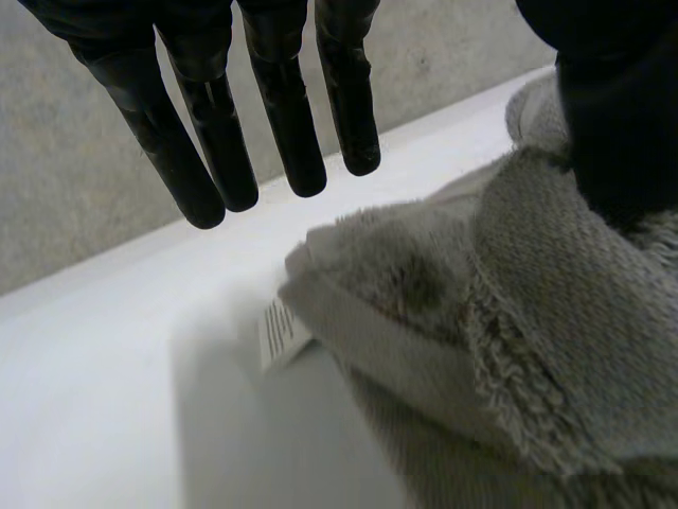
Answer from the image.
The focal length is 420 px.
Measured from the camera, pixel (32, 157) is 18.5 in away.
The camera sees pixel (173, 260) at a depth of 14.0 in.
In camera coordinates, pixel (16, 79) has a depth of 17.6 in.
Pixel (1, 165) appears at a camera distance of 18.1 in.
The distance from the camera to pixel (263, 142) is 22.3 in.
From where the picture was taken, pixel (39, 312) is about 13.6 in away.
